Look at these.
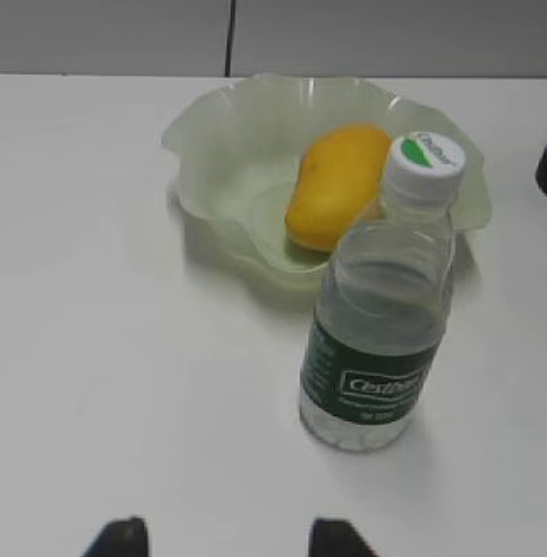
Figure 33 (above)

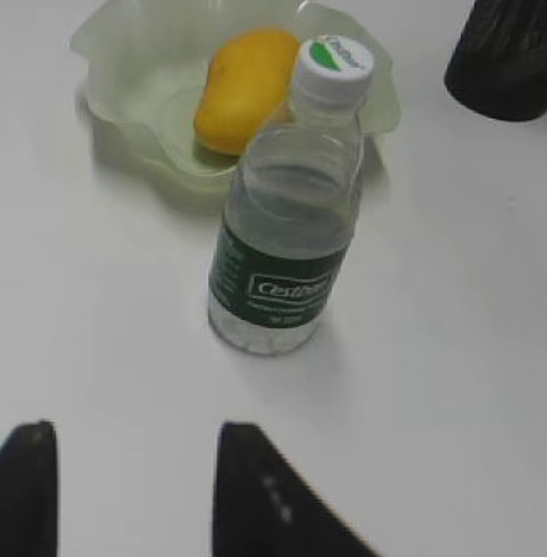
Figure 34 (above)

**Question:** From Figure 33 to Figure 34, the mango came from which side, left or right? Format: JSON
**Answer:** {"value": "right"}

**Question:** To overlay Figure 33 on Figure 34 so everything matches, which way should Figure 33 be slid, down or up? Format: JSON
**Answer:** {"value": "up"}

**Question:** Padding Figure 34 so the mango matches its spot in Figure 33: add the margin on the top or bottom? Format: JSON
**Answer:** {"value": "top"}

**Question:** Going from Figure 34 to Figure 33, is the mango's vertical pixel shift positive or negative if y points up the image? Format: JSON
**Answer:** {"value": "negative"}

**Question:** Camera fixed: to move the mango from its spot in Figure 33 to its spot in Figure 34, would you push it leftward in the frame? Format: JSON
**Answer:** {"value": "yes"}

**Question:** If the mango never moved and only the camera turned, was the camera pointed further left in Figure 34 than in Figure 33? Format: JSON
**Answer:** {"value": "no"}

